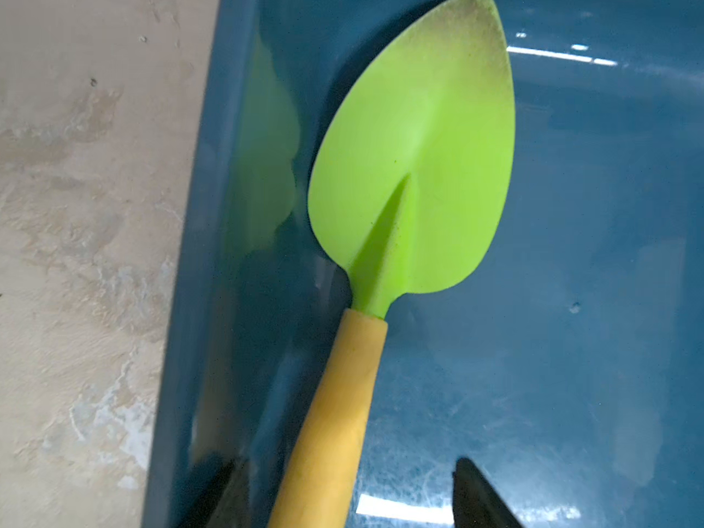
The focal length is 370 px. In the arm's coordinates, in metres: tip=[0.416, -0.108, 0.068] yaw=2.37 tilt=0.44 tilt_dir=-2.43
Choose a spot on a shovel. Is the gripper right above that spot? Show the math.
Shovel: at (411, 174)
Spot straight below the gripper: (353, 407)
Offset right in the image: about 0.020 m
Offset up in the image: about 0.071 m
Image right, in the arm's axes = (cos(yaw), sin(yaw)) = (cos(2.37), sin(2.37)) = (-0.717, 0.697)
Image up, in the arm's axes = (-sin(yaw), cos(yaw)) = (-0.697, -0.717)
Move = offset right * image right + offset up * image up = 0.020 * (-0.717, 0.697) + 0.071 * (-0.697, -0.717) = (-0.064, -0.037) m
Target = tip + move = (0.416, -0.108) + (-0.064, -0.037) = (0.352, -0.145) m
Length of the move = sqrt((-0.064)^2 + (-0.037)^2) = 0.074 m
Lined up (within 0.02 m)? 0.074 >= 0.02, so no
